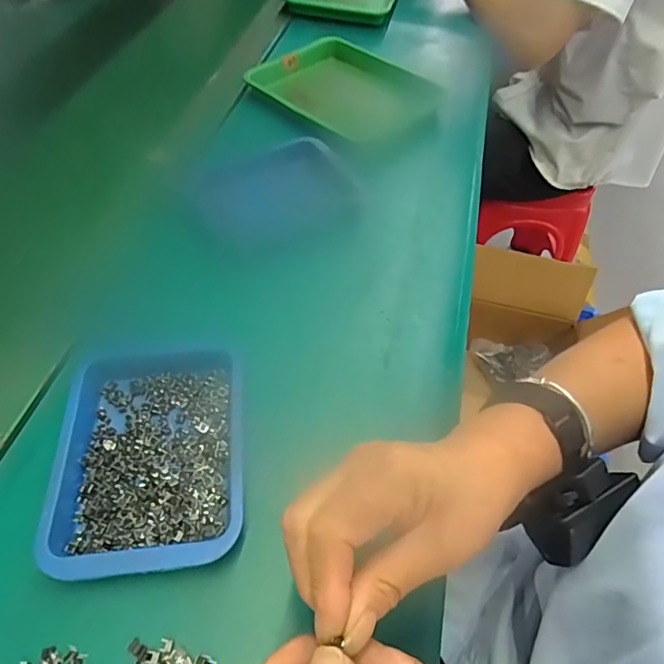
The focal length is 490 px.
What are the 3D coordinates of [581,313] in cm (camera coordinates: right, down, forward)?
(55.6, -4.2, 108.9)

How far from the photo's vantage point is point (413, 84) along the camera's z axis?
60.6cm

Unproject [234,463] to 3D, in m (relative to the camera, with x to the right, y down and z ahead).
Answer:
(-0.064, 0.086, 0.319)

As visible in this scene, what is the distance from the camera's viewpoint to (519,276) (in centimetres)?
107.9

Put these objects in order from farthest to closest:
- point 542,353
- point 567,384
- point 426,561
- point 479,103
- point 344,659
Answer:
point 542,353 → point 479,103 → point 567,384 → point 426,561 → point 344,659

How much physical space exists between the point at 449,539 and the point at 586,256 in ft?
5.290

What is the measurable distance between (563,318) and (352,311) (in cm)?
86.6

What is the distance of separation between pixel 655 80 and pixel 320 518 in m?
0.931

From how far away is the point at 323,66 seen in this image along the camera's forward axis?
679mm

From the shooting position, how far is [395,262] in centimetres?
45.5

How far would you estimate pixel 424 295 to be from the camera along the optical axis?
0.430m

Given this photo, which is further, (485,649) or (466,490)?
(485,649)

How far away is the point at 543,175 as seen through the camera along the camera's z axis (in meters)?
0.932

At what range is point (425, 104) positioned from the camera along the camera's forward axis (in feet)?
1.946

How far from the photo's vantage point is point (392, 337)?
0.400 metres

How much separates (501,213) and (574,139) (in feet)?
0.738

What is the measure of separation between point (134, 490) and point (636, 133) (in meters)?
0.943

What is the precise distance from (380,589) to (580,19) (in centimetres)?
81.2

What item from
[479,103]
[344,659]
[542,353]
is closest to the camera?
[344,659]

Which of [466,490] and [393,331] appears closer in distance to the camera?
[466,490]

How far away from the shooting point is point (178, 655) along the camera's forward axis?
266mm

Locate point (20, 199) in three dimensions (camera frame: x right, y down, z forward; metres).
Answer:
(-0.868, -0.369, 1.361)

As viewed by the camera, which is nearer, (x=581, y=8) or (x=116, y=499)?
(x=116, y=499)
